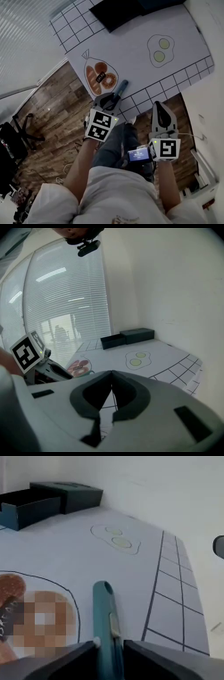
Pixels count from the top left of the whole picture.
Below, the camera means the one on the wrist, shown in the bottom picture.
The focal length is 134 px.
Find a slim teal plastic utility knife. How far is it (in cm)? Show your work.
Pixel: (102, 614)
Endpoints: (94, 638), (120, 636)
Size in pixels = √((120 - 94)² + (638 - 636)²) = 26 px
Physical size ≈ 2.1 cm
Distance from the camera = focal length · physical size / size in pixels = 134 · 2.1 / 26 = 10.8 cm
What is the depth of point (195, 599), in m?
0.201
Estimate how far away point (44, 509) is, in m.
0.266
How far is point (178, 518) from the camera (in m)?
0.435
